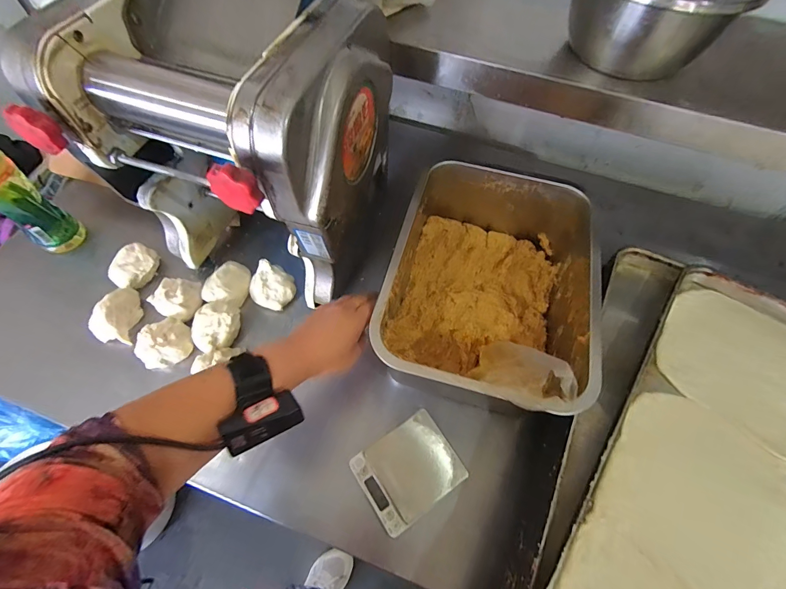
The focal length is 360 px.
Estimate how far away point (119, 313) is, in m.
0.540
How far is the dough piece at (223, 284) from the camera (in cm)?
59.5
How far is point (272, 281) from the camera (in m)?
0.570
